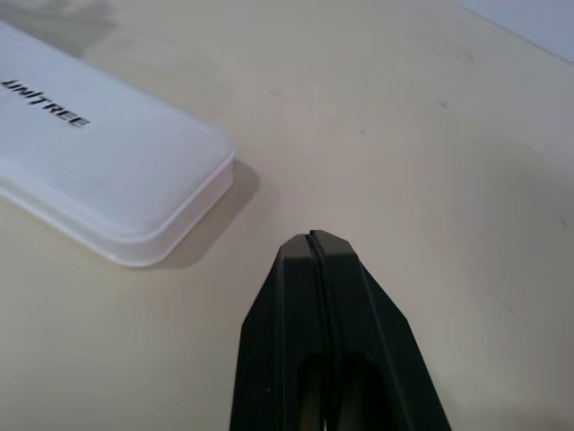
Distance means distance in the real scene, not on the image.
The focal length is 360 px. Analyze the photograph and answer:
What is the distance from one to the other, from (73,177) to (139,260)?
43mm

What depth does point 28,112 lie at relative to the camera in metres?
0.16

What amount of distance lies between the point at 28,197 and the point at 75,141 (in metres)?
0.03

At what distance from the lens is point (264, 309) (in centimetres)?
6.7

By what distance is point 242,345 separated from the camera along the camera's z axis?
0.202 feet

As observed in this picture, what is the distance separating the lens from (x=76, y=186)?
0.458 feet

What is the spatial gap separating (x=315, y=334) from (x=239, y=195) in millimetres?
138

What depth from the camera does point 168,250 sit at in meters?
0.15

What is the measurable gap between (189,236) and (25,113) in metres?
0.09

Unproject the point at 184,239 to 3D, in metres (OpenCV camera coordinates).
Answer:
(-0.047, 0.012, 0.170)

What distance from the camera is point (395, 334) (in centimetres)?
6.1

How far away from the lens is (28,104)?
15.9cm

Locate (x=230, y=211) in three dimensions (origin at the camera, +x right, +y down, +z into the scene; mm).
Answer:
(-27, -2, 184)

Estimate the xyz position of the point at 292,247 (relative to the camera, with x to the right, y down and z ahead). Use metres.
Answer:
(0.002, 0.007, 0.081)

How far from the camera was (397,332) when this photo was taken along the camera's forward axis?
0.06 meters

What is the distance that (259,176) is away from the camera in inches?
7.95
